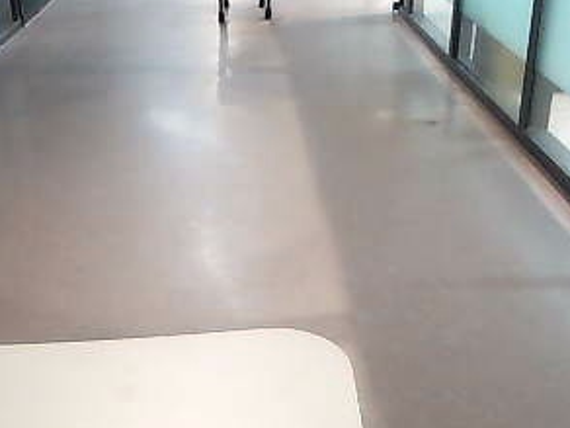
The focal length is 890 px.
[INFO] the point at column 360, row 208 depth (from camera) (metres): 2.69
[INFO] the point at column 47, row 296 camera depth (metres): 2.16
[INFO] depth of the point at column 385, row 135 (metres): 3.33
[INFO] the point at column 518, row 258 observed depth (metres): 2.35
